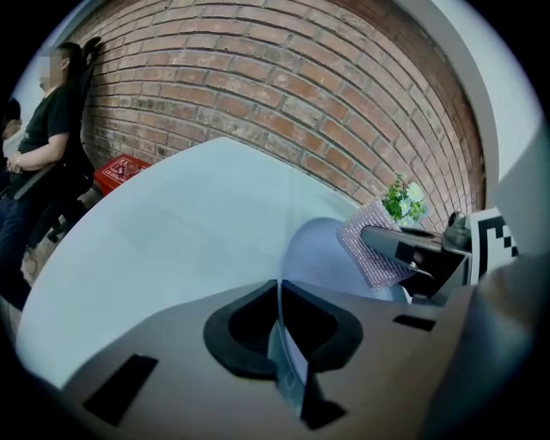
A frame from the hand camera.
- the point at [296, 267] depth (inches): 5.5
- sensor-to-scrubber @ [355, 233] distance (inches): 6.4
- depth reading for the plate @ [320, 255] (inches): 6.1
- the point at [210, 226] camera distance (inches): 5.4
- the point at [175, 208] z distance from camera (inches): 5.1
